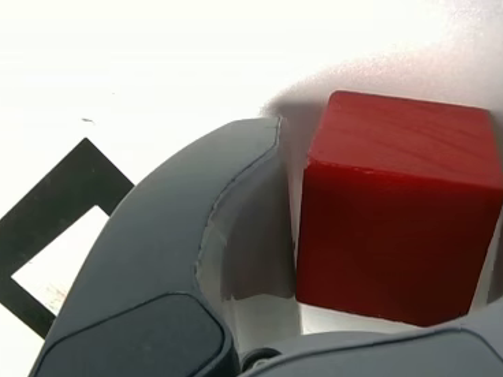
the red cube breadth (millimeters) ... 40
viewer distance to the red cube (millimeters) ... 111
